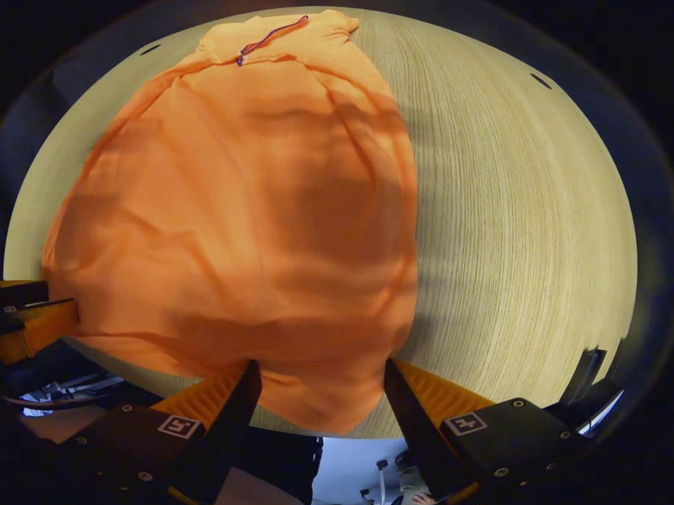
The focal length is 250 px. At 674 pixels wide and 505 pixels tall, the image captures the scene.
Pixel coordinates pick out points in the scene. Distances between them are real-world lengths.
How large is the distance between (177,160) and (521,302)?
0.278 metres

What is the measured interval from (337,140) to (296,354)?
6.03 inches

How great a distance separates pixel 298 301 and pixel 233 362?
6.3 cm

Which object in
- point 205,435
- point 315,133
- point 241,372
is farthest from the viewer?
point 315,133

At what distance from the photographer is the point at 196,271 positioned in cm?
13.2

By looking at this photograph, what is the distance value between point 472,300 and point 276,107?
0.203 metres

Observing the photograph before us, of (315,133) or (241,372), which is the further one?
(315,133)

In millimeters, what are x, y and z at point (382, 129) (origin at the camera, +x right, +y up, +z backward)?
(34, 100, -154)

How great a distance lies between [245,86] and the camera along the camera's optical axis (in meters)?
0.151

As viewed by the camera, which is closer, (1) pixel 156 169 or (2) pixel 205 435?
(2) pixel 205 435

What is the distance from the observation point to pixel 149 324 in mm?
124

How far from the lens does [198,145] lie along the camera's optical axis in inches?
5.57

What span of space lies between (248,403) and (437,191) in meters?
0.187

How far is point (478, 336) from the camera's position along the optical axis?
0.137 meters

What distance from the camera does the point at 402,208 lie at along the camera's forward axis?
0.144m

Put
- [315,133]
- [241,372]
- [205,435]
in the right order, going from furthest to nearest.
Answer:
[315,133] > [241,372] > [205,435]

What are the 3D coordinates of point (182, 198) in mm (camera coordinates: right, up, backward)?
(-101, 43, -137)

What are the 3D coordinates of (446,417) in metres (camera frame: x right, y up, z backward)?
(0.048, -0.075, -0.072)

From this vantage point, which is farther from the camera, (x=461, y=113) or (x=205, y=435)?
(x=461, y=113)

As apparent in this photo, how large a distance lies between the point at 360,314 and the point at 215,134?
17.0 cm

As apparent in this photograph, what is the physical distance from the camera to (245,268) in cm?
13.2

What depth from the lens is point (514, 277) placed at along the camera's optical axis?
0.145 metres

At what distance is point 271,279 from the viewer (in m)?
0.133
